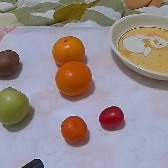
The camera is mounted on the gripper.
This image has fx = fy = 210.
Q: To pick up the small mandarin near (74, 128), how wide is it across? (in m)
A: 0.036 meters.
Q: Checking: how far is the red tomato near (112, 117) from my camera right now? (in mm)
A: 288 millimeters.
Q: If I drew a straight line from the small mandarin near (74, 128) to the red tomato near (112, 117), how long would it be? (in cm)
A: 5.4 centimeters.
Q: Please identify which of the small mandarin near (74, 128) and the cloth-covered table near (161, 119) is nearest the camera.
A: The small mandarin.
